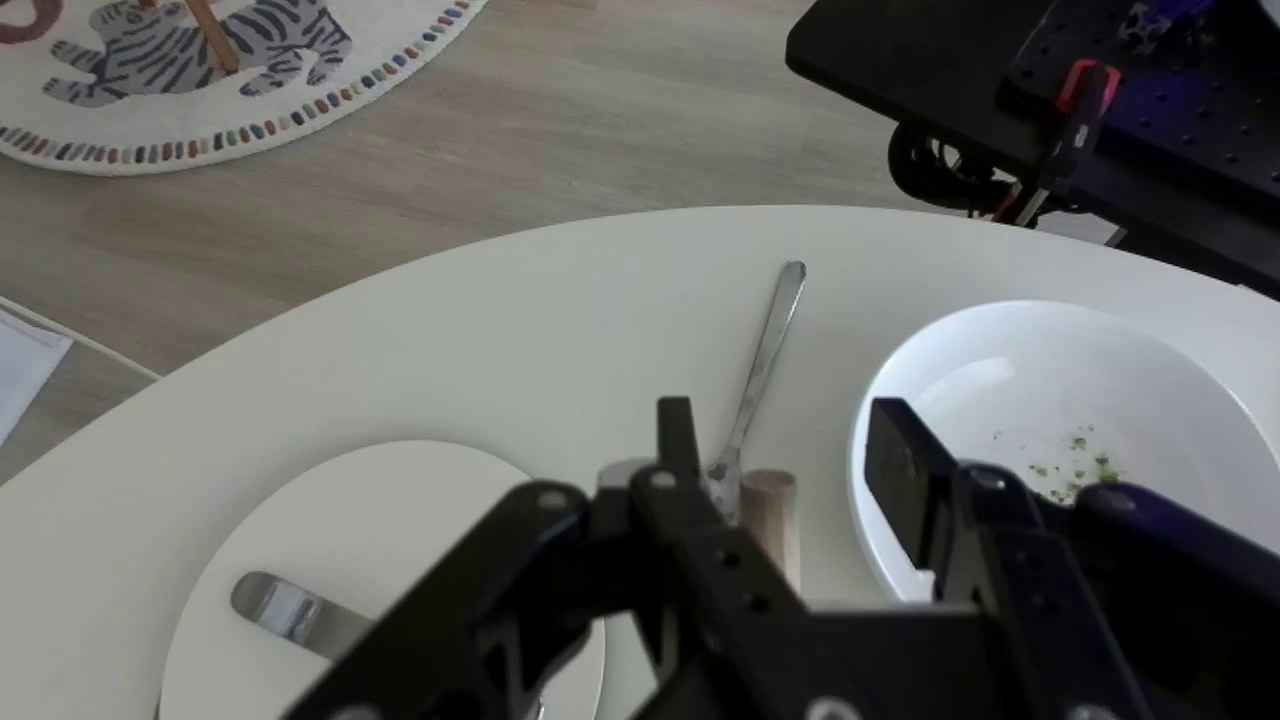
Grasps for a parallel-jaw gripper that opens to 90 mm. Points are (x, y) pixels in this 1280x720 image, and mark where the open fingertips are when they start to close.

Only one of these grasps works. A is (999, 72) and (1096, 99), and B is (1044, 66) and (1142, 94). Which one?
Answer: B

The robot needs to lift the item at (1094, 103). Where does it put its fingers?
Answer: [[1023, 111], [1135, 139]]

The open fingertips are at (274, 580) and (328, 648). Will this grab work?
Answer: No

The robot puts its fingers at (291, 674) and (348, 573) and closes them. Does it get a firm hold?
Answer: Yes

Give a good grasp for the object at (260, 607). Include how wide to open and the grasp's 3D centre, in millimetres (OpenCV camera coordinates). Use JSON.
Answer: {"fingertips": [[274, 660], [324, 568]], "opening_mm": 44, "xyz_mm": [-162, 119, 346]}

